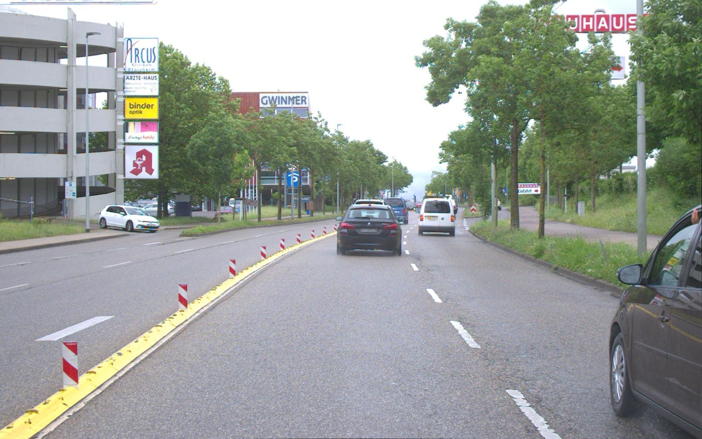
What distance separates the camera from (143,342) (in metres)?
13.6

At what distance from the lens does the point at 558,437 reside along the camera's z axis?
27.4 ft

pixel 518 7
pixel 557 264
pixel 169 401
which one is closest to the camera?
pixel 169 401

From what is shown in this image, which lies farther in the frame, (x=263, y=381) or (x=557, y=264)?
(x=557, y=264)

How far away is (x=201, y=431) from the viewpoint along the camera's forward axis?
835cm

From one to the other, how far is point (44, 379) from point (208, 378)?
142 centimetres

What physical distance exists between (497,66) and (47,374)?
31.0 m

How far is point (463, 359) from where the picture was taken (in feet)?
40.7

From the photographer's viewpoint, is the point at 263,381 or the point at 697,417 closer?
the point at 697,417

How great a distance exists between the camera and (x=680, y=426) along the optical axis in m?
7.31

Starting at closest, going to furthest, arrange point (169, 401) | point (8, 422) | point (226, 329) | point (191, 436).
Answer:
point (191, 436) < point (8, 422) < point (169, 401) < point (226, 329)

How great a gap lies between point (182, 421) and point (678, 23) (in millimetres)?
13564

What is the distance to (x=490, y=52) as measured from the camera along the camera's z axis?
46.0 m

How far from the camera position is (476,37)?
5014 cm

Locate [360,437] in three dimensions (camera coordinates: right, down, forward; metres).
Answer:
(0.08, 1.45, 8.22)

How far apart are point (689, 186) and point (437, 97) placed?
46.7 feet

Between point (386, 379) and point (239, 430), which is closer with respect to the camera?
point (239, 430)

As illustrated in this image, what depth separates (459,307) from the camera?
18616 mm

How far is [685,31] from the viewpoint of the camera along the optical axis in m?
19.9

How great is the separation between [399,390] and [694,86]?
11323mm

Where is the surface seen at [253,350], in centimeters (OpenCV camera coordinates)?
(-97, 137, 1277)

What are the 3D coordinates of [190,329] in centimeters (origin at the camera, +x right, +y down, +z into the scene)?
(-189, 135, 1496)

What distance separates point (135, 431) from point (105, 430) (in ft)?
0.87
